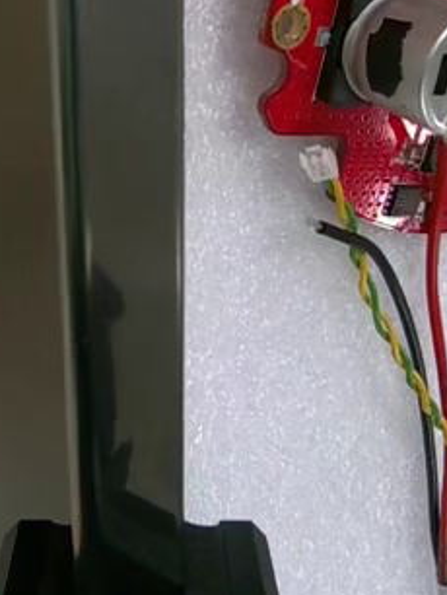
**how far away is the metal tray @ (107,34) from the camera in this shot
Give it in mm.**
around 65 mm

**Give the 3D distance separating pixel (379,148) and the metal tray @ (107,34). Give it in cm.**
around 9 cm

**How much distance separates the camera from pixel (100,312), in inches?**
around 3 in

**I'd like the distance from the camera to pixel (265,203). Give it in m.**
around 0.14 m

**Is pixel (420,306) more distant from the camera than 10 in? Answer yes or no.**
no

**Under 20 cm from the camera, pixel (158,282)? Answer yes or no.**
yes

